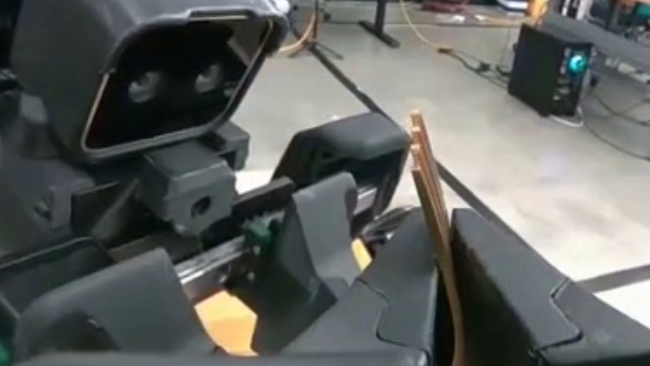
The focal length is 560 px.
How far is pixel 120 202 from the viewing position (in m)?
0.157

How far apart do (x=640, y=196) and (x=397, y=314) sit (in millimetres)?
2833

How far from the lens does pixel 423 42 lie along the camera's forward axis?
183.21 inches

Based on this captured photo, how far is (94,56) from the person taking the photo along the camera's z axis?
13.0 centimetres

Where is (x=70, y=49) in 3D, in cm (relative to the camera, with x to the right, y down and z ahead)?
(-5.8, -3.1, 13.6)

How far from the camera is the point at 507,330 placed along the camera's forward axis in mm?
72

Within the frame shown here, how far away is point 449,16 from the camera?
531.3cm

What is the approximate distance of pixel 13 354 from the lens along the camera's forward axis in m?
0.124

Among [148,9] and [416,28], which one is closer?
[148,9]

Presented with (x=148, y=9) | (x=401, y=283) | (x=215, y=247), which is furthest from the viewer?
(x=215, y=247)

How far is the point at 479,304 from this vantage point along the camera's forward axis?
0.278ft

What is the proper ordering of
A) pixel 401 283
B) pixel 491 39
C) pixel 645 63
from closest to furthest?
1. pixel 401 283
2. pixel 645 63
3. pixel 491 39

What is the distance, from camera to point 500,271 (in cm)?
7.8

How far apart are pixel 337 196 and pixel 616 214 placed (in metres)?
2.529

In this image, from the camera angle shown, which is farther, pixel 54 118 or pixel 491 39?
pixel 491 39

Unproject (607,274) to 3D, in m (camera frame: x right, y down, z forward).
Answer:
(1.030, 0.339, 1.955)

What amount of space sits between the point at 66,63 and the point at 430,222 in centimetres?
9.7

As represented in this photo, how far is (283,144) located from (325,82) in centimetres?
97.0

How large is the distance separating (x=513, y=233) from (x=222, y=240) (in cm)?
217.0

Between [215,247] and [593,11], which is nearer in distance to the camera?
[215,247]

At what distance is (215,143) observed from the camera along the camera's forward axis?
0.581ft

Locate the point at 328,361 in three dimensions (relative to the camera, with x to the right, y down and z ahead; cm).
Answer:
(0.0, 1.1, 3.7)

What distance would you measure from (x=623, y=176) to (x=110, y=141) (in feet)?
9.764
